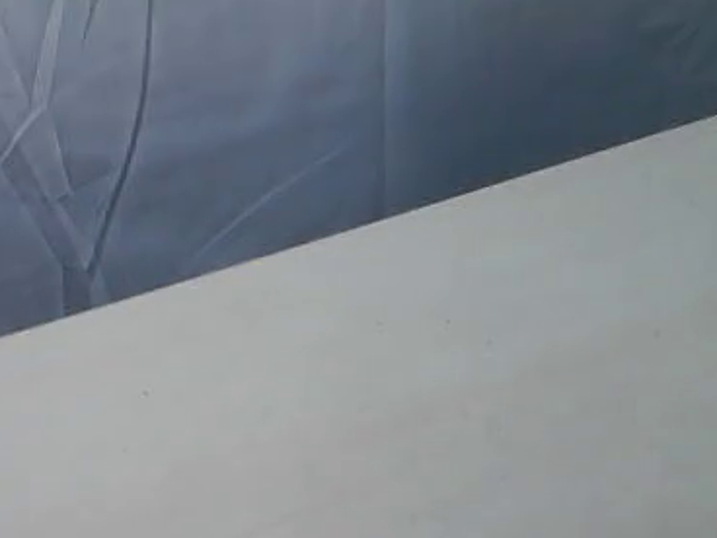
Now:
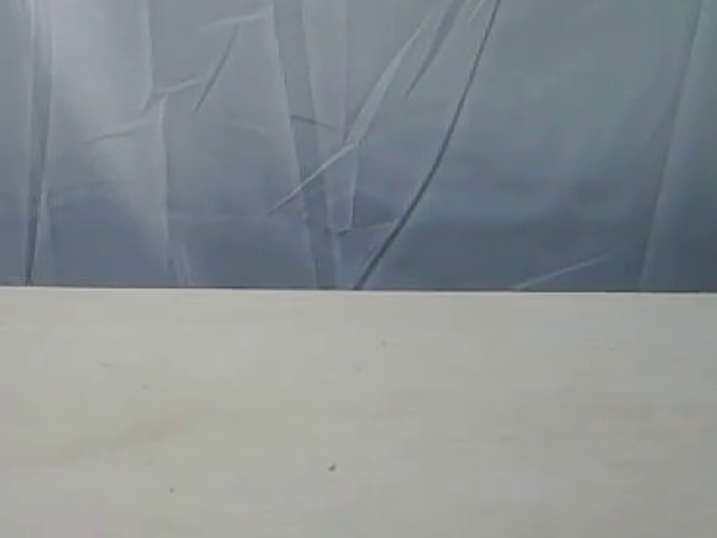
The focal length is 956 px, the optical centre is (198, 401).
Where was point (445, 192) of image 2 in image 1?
[161, 127]
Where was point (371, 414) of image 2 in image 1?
[149, 521]
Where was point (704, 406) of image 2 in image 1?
[478, 389]
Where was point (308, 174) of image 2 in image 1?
[2, 150]
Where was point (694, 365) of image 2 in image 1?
[459, 323]
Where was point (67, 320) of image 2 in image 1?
out of view
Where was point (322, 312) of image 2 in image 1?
[66, 358]
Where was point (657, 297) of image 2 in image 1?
[407, 219]
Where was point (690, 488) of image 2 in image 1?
[484, 528]
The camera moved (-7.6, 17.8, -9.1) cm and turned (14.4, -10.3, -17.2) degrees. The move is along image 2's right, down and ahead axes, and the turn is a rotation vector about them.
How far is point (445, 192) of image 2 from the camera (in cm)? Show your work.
Match in image 1: (161, 127)
Lens distortion: small
With the camera's turn undone = (161, 127) rotated by (-14.4, 10.3, 17.2) degrees = (376, 396)
Shift in y = 396 - 192 = 204 px
Pixels from centre = 396 - 401 = -5 px
Depth = (focal length * move down - pixels from centre * move ahead) / shift = (956 * 17.8 - (-5) * (-9.1)) / 204 = (17016.8 - 45.5) / 204 = 16971.3 / 204 = 83.2 cm
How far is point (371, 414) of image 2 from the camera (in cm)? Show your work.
Match in image 1: (149, 521)
Lens distortion: small
With the camera's turn undone = (149, 521) rotated by (-14.4, 10.3, 17.2) degrees = (249, 781)
Shift in y = 781 - 414 = 367 px
Pixels from centre = 781 - 401 = 380 px
Depth = (focal length * move down - pixels from centre * move ahead) / shift = (956 * 17.8 - 380 * (-9.1)) / 367 = (17016.8 - (-3458)) / 367 = 20474.8 / 367 = 55.8 cm
